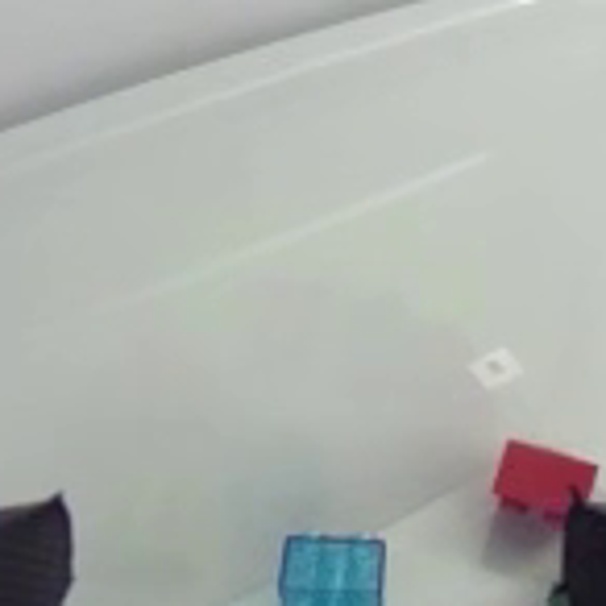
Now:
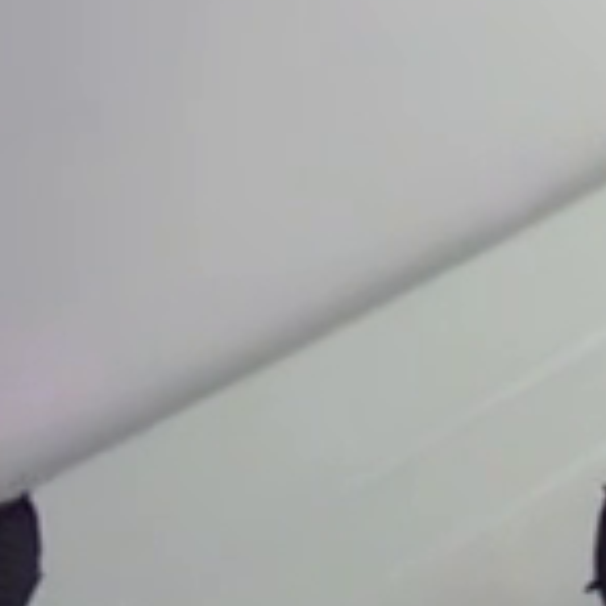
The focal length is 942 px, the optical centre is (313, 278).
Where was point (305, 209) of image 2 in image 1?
out of view
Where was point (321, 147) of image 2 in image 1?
out of view
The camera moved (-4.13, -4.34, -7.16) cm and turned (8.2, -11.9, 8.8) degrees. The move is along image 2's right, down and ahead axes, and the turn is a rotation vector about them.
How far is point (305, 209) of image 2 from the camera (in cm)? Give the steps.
Match in image 1: out of view, so can't triangulate
Depth by eye ~ 57.7 cm
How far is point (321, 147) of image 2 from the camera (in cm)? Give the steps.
Match in image 1: out of view, so can't triangulate
Depth by eye ~ 56.1 cm
